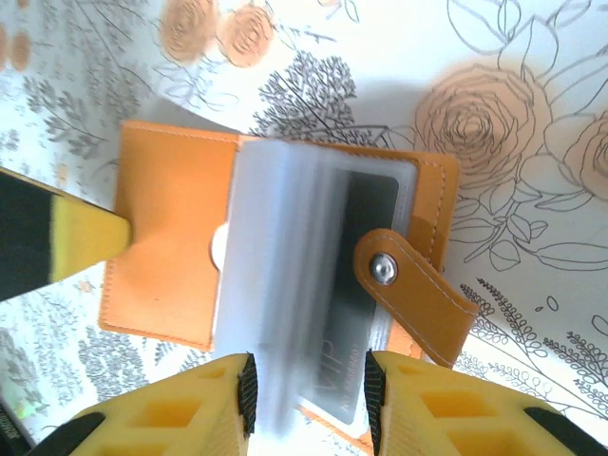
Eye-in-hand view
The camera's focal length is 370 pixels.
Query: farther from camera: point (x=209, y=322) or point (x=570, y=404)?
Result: Point (x=209, y=322).
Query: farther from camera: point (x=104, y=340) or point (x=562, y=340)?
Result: Point (x=104, y=340).
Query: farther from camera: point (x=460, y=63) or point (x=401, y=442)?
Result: Point (x=460, y=63).
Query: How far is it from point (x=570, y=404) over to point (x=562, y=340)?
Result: 1.9 centimeters.
